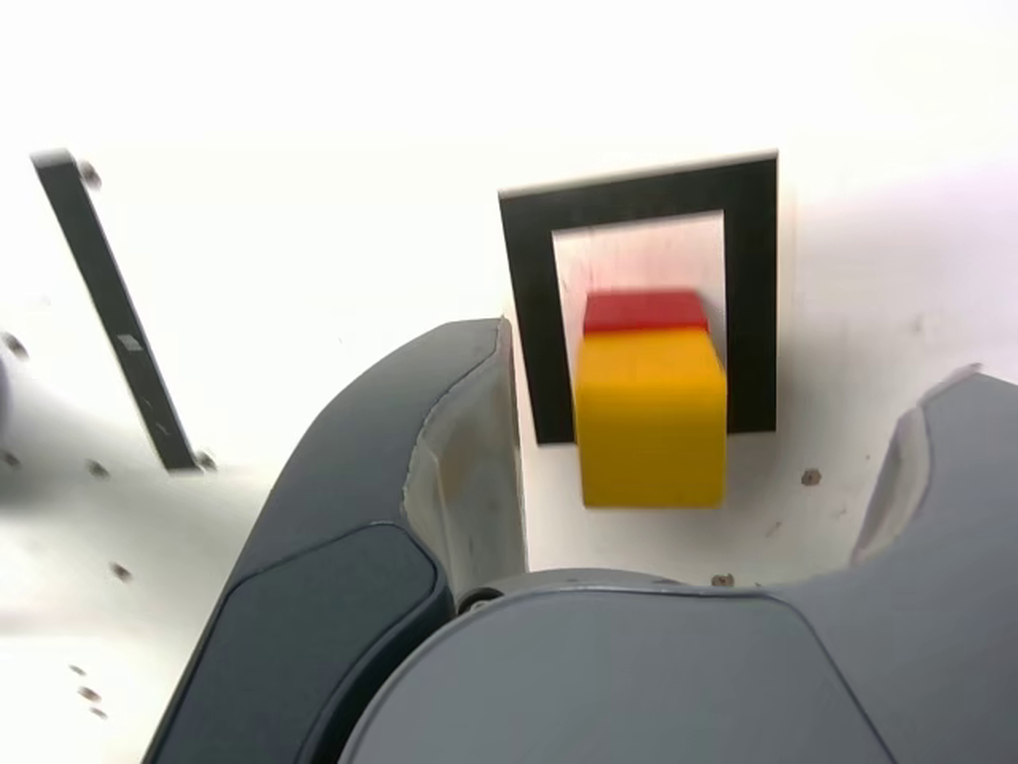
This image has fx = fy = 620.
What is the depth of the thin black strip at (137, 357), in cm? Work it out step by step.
Physical size ≈ 14.8 cm
Opposite edges: (50, 154), (184, 468)
Size in pixels = sqrt((184 - 50)^2 + (468 - 154)^2) = 341 px
Distance = focal length * physical size / size in pixels = 620 * 14.8 / 341 = 26.9 cm
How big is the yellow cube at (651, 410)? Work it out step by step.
Physical size ≈ 5.6 cm
Opposite edges: (651, 331), (651, 506)
Size in pixels = 506 - 331 = 175 px
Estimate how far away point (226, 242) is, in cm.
25.5
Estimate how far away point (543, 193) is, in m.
0.227
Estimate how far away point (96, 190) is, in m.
0.255
